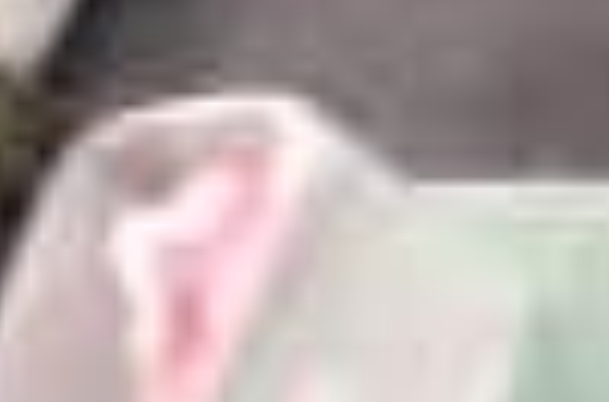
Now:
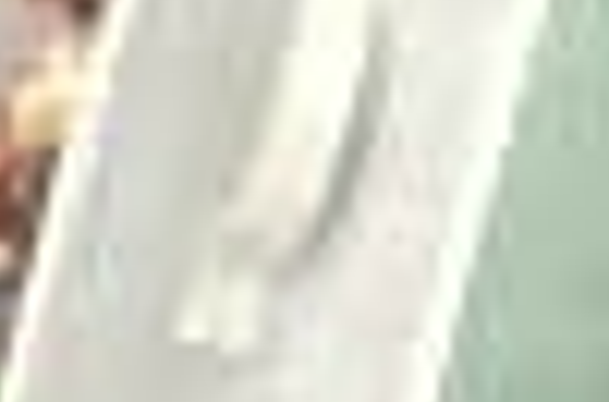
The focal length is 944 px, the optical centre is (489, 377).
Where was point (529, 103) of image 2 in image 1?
out of view
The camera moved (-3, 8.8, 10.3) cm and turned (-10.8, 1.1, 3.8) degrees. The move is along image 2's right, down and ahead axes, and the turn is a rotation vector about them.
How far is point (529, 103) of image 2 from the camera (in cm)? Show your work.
In image 1: out of view, so can't triangulate
Estimated depth ≈ 34.4 cm
